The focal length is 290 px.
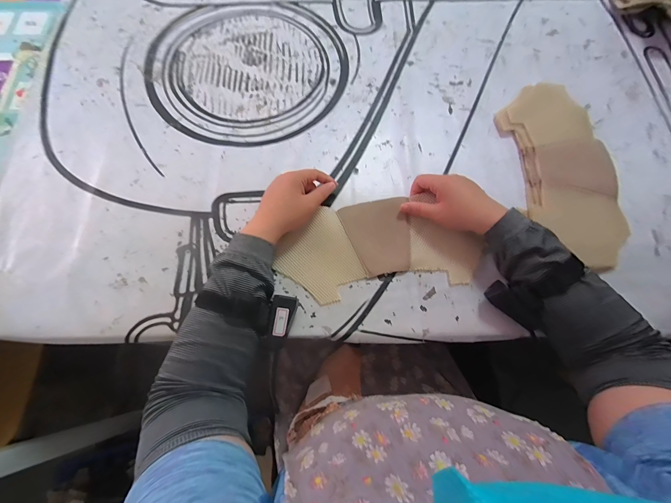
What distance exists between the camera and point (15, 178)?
49.3cm

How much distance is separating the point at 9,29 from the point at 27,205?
45.3cm

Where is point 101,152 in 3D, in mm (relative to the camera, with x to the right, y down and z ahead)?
(-404, -171, 509)

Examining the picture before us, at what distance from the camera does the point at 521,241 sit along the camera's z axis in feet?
1.219

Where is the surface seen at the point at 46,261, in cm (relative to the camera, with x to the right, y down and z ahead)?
(-43.0, 1.5, 44.0)

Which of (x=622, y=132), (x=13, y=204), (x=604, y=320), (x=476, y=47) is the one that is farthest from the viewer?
(x=476, y=47)

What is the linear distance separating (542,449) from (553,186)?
38.5cm

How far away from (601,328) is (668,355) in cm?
6.4

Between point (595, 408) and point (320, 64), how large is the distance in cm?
67.8

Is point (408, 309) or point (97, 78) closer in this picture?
point (408, 309)

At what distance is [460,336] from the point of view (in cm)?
40.5

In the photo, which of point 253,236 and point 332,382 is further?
point 332,382

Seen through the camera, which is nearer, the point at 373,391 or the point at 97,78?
the point at 373,391

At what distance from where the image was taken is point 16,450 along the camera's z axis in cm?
53.8

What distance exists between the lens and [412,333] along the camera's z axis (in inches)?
15.92

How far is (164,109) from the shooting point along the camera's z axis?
538 millimetres

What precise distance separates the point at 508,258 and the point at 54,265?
2.117 feet

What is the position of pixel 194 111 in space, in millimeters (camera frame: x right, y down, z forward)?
(-255, -253, 536)

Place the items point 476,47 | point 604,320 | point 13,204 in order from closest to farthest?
point 604,320 < point 13,204 < point 476,47

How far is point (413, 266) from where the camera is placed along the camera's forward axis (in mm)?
435

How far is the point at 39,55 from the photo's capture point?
0.584 meters

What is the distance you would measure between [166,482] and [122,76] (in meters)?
0.673

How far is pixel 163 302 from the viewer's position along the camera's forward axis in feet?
1.372
